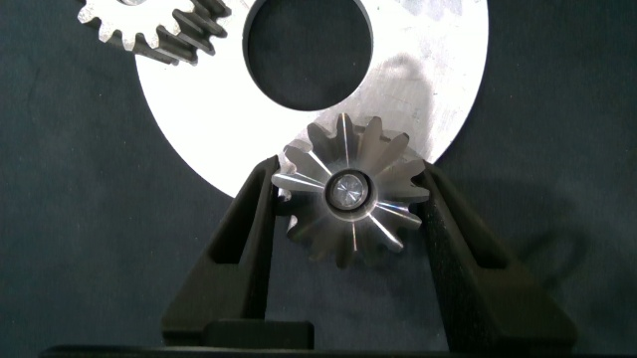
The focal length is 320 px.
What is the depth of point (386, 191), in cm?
10.1
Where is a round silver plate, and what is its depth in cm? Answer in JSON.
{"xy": [226, 127], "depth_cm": 13.5}
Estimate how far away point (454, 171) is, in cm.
14.0
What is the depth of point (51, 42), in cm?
13.5
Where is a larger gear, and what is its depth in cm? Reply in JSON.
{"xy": [162, 29], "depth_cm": 10.2}
